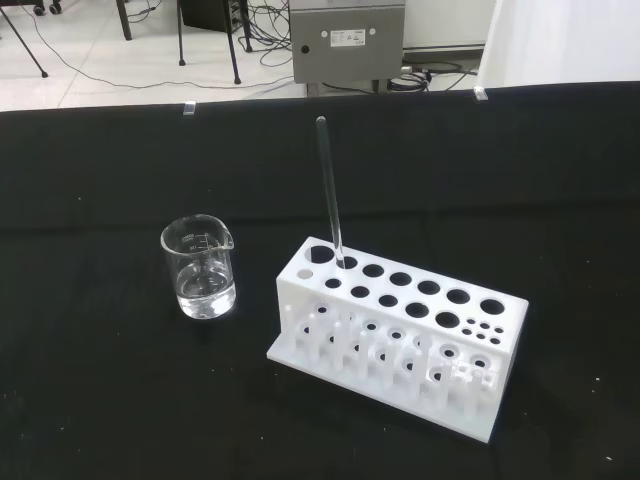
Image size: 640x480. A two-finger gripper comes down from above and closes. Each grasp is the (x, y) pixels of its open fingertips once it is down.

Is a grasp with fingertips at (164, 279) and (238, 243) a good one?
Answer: Yes

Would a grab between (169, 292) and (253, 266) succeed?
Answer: No

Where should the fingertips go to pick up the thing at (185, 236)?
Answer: [[155, 262], [240, 245]]

